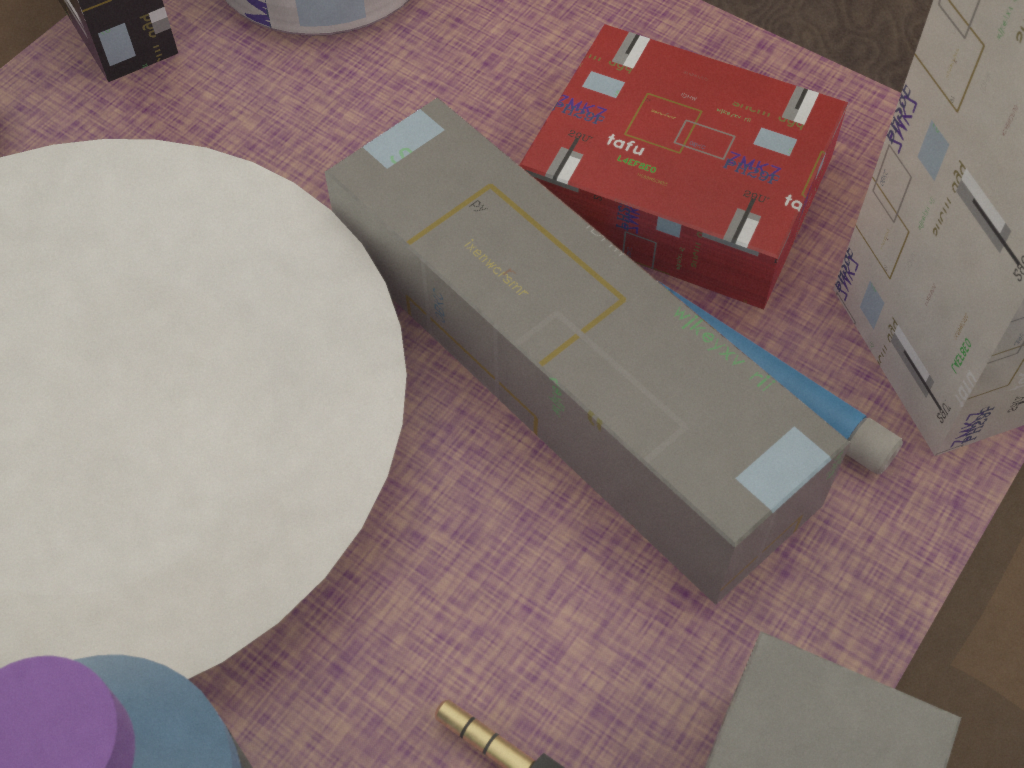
The distance separating the surface at 612,490 and the box at pixel 687,160 is roughly 11.4 cm.
The range from the camera to the surface at 918,730 is 30.4 cm.
In this image, the depth of the surface at 418,336 is roughly 42.2 cm.
In camera coordinates, the box at pixel 687,160 has a depth of 42.2 cm.
The z-distance from the camera to the surface at 507,370 is 38.8 cm.
